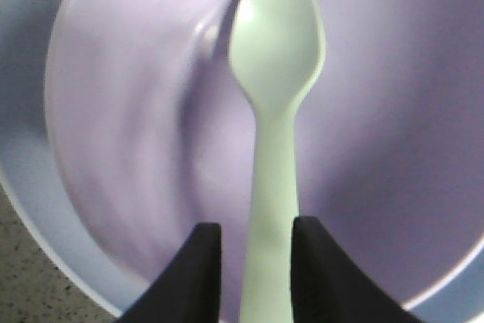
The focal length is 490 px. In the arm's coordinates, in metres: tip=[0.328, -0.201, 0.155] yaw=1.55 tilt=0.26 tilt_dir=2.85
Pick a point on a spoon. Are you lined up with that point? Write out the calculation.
Spoon: at (276, 37)
Where the gripper would land: (253, 226)
Offset right in the picture ≈ 0.011 m
Offset up in the picture ≈ 0.054 m
Picture right, in the arm's axes = (cos(yaw), sin(yaw)) = (cos(1.55), sin(1.55)) = (0.021, 1.000)
Picture up, in the arm's axes = (-sin(yaw), cos(yaw)) = (-1.000, 0.021)
Move = offset right × picture right + offset up × picture up = 0.011 × (0.021, 1.000) + 0.054 × (-1.000, 0.021) = (-0.054, 0.012) m
New position = tip + move = (0.328, -0.201) + (-0.054, 0.012) = (0.274, -0.189) m
Distance to move = √((-0.054)² + 0.012²) = 0.055 m
Lined up (within 0.02 m)? 0.055 ≥ 0.02, so no
